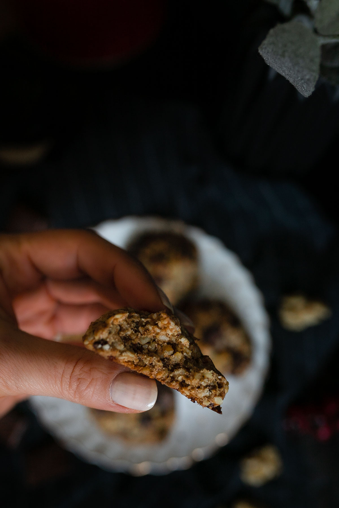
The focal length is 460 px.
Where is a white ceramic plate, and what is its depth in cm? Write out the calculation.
Location: (189, 416)
Endpoints: (124, 471), (234, 255)
Size in pixels = sqrt((234 - 124)^2 + (471 - 255)^2) = 242 px
Real size: about 17.6 cm
Distance = focal length * real size / size in pixels = 460 * 17.6 / 242 = 33.5 cm
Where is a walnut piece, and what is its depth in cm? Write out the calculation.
Location: (301, 312)
Endpoints: (278, 313), (331, 312)
Size in pixels = sqrt((331 - 278)^2 + (313 - 312)^2) = 53 px
Real size: about 4.0 cm
Distance = focal length * real size / size in pixels = 460 * 4.0 / 53 = 34.7 cm
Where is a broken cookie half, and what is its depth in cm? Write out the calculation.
Location: (158, 353)
Endpoints: (96, 319), (226, 391)
Size in pixels = sqrt((226 - 96)^2 + (391 - 319)^2) = 149 px
Real size: about 6.3 cm
Distance = focal length * real size / size in pixels = 460 * 6.3 / 149 = 19.4 cm
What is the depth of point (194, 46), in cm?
39.4
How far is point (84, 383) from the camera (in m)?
0.206
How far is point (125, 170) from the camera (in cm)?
37.2
